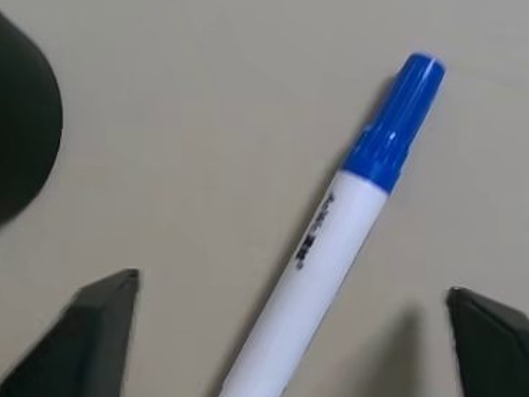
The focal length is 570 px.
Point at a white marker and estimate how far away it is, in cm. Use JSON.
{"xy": [314, 311], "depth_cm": 14.2}
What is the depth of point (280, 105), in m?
0.150
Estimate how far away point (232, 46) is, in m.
0.152
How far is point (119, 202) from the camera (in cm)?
15.9
